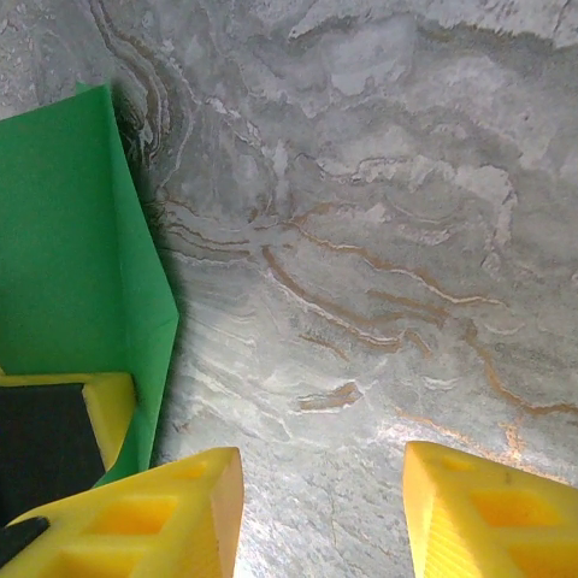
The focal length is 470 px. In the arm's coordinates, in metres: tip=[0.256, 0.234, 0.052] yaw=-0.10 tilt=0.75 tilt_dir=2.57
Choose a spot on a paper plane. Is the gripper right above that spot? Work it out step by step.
Paper plane: at (41, 241)
Going straight down, the gripper lands at: (414, 410)
Offset right in the image ≈ -0.139 m
Offset up in the image ≈ 0.045 m
Image right, in the arm's axes = (cos(yaw), sin(yaw)) = (cos(-0.10), sin(-0.10)) = (0.995, -0.100)
Image up, in the arm's axes = (-sin(yaw), cos(yaw)) = (0.100, 0.995)
Move = offset right · image right + offset up · image up = -0.139 · (0.995, -0.100) + 0.045 · (0.100, 0.995) = (-0.134, 0.059) m
Goal = tip + move = (0.256, 0.234) + (-0.134, 0.059) = (0.122, 0.293) m
Length of the move = √((-0.134)² + 0.059²) = 0.146 m
Lined up (within 0.02 m)? 0.146 ≥ 0.02, so no
